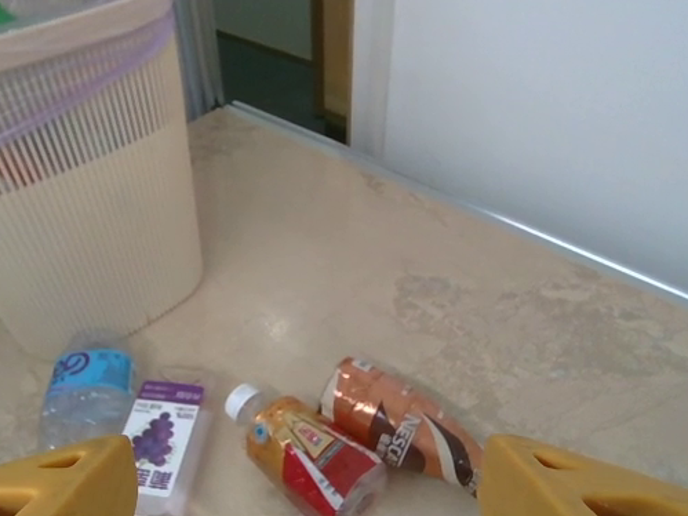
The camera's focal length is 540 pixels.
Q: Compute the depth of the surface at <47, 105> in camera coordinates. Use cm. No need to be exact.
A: ~33 cm
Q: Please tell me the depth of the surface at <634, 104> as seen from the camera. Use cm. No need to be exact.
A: ~59 cm
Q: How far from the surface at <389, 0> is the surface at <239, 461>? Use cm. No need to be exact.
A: ~59 cm
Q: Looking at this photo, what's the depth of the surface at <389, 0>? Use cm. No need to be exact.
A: ~71 cm
